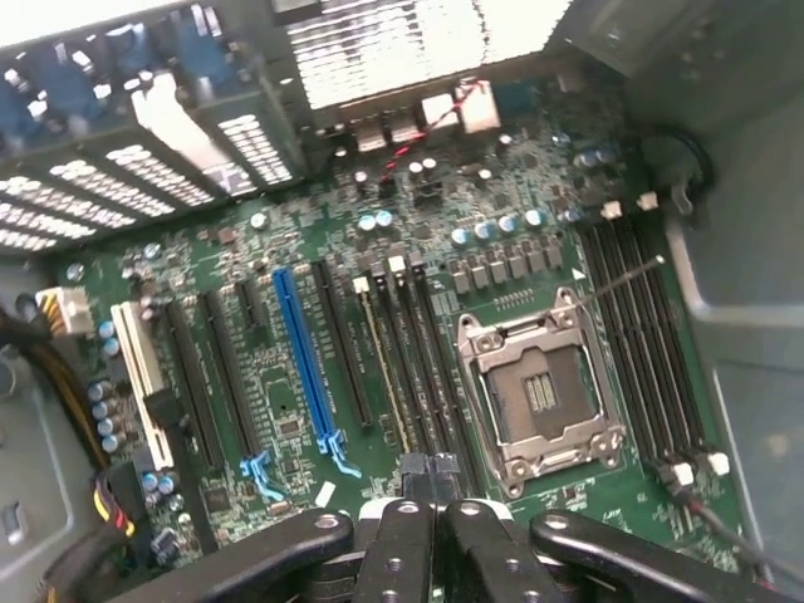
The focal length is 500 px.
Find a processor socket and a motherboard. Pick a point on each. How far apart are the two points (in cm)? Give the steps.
Processor socket: pixel (534, 369), depth: about 26.6 cm
Motherboard: pixel (367, 314), depth: about 26.1 cm
Offset across the image: about 9.4 cm
Depth offset = 26.6 - 26.1 = 0.5 cm
Straight-line distance = sqrt(offset across the image^2 + depth offset^2) = sqrt(9.4^2 + 0.5^2) = 9.4 cm
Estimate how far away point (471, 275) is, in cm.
26.7
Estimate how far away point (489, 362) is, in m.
0.262
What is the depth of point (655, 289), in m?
0.269
